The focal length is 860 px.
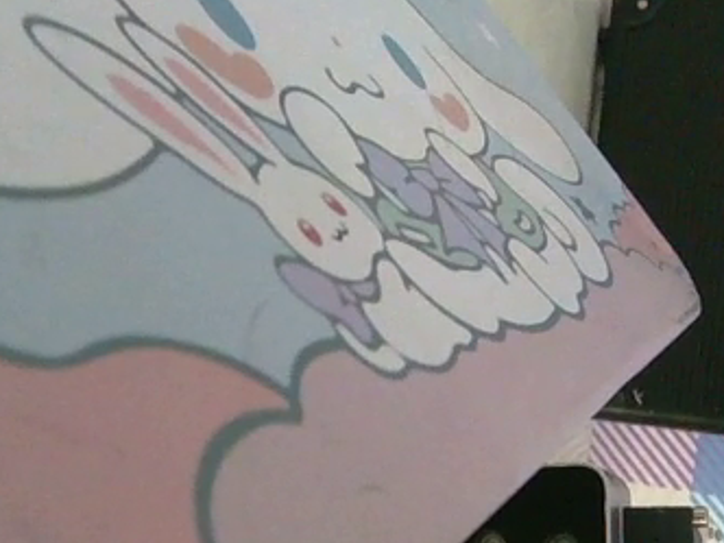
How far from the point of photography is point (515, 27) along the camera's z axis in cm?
46.4

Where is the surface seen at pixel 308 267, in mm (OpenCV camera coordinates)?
(-5, 0, 81)

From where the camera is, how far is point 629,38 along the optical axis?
1.957 feet

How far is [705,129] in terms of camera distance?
56.1 centimetres

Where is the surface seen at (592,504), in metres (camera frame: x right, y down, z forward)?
(0.056, 0.057, 0.203)

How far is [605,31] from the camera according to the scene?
1.988 ft

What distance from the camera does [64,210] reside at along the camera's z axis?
6.5 centimetres

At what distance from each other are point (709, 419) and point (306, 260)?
513 mm

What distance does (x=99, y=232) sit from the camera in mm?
66

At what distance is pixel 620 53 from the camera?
597mm

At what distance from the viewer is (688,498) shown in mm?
695

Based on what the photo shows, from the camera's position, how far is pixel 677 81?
575mm

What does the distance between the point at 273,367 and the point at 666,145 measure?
0.551 metres

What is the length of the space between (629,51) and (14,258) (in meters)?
0.592

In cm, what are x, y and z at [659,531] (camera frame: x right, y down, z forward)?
(7.2, 6.3, 20.0)
